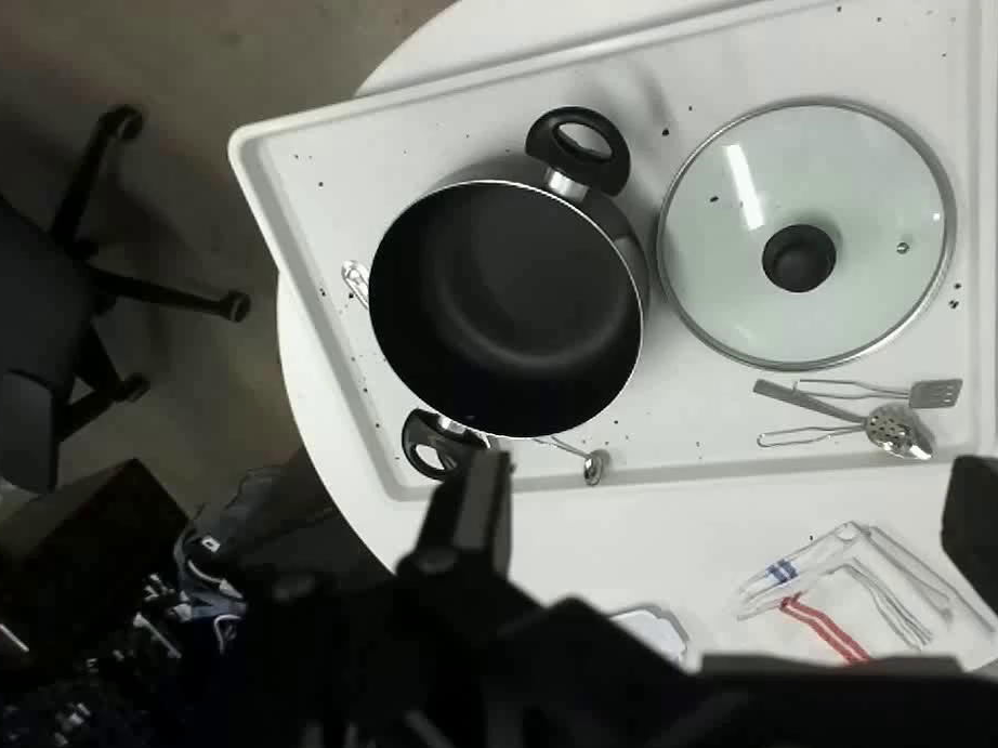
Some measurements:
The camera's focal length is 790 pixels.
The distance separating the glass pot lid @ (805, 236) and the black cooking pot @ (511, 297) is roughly 29.4 centimeters.
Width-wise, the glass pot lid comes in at 24.8 centimeters.
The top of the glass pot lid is 5.9 centimeters above the work surface.
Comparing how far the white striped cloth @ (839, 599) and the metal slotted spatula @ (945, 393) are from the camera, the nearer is the metal slotted spatula.
